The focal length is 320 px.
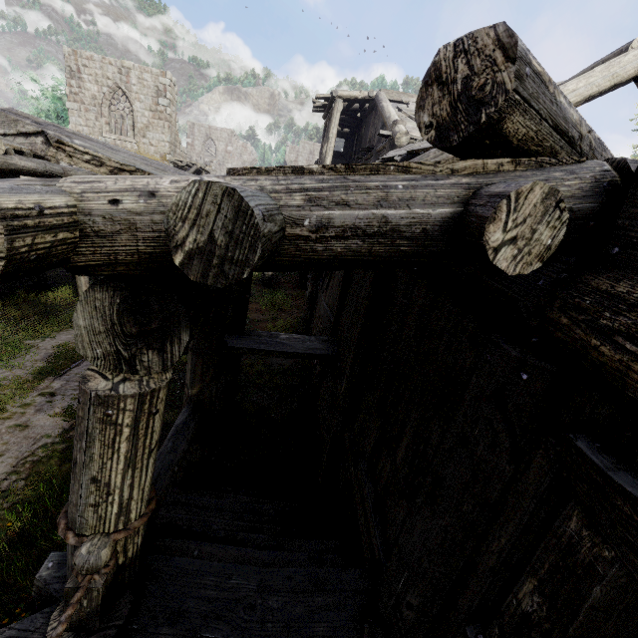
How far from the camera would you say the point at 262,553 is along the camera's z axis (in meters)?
2.91

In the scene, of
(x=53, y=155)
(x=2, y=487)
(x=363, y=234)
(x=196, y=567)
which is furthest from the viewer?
(x=2, y=487)

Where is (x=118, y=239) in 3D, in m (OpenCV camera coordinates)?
(-0.81, -0.32, 1.29)

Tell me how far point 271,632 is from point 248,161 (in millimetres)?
49667

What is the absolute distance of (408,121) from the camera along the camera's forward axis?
45.3 ft

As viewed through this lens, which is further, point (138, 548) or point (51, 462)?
point (51, 462)

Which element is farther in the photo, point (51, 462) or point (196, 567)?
point (51, 462)

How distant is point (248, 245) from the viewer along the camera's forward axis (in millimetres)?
972

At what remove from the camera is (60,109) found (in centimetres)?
2559

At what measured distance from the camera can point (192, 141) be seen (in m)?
42.8

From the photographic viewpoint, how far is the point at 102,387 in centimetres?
156

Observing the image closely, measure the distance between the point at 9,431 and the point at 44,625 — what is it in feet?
18.4

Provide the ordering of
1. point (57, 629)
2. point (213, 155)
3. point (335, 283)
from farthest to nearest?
1. point (213, 155)
2. point (335, 283)
3. point (57, 629)

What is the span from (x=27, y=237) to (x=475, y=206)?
1585 millimetres

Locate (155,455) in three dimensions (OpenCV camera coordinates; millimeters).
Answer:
(-973, 808, 1894)

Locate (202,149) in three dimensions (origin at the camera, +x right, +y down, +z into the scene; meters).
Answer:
(-15.71, -22.99, 43.16)

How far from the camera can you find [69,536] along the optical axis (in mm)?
1820

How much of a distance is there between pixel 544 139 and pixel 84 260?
2183 mm

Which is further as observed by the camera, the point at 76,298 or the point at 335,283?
the point at 76,298

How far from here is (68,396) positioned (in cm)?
713

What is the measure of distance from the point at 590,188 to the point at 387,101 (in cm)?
1719

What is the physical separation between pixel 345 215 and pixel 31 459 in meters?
7.05

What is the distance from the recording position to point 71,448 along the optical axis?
579cm
